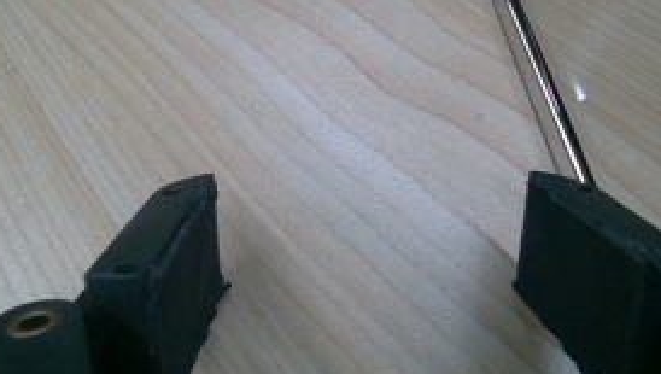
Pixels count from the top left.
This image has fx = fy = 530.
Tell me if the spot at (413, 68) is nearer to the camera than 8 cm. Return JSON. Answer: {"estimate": false}
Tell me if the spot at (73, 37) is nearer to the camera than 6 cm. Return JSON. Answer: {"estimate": false}
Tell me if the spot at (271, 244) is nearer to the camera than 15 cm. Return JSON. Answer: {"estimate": true}
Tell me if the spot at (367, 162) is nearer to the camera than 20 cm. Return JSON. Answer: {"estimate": true}
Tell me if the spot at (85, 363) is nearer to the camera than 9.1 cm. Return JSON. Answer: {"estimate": true}
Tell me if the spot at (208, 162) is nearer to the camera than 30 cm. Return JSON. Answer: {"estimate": true}
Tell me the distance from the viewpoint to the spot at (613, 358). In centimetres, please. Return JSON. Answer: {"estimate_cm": 6.7}
